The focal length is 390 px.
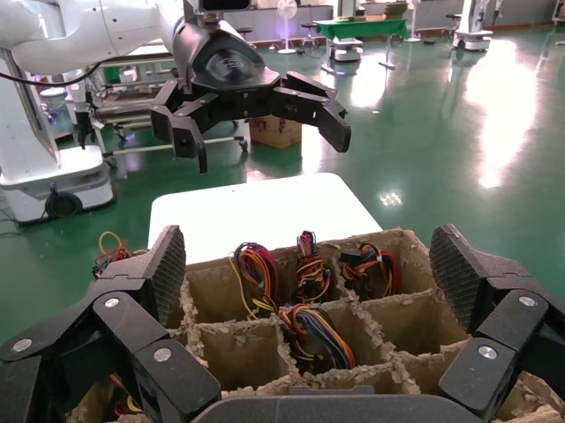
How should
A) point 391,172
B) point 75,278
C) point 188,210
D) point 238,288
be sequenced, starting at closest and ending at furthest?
point 238,288
point 188,210
point 75,278
point 391,172

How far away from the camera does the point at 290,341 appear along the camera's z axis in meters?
0.41

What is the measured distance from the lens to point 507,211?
8.162 ft

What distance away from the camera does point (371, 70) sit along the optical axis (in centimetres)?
546.8

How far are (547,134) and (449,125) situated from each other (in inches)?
32.46

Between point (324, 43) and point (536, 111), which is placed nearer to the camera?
point (536, 111)

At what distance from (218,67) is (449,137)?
3559 millimetres

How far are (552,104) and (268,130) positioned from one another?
3040 millimetres

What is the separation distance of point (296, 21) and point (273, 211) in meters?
6.40

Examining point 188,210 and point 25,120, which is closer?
point 188,210

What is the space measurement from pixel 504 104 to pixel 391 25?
5.660ft

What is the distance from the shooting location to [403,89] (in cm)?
470.2

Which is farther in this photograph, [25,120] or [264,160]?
[264,160]

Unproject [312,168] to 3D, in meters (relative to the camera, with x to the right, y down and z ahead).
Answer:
(0.238, -0.346, 3.135)

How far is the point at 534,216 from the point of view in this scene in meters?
2.44

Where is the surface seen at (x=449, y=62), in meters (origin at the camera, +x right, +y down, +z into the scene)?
(2.445, -2.190, 5.636)

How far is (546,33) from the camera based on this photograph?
680.7 centimetres

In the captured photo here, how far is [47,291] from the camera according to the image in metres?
2.06

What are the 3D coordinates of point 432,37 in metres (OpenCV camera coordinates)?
(2.578, -3.008, 6.646)

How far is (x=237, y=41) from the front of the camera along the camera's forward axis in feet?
1.09

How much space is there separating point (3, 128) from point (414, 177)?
9.010 ft

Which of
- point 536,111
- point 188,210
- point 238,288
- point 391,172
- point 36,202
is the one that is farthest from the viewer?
point 536,111

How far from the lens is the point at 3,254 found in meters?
2.37
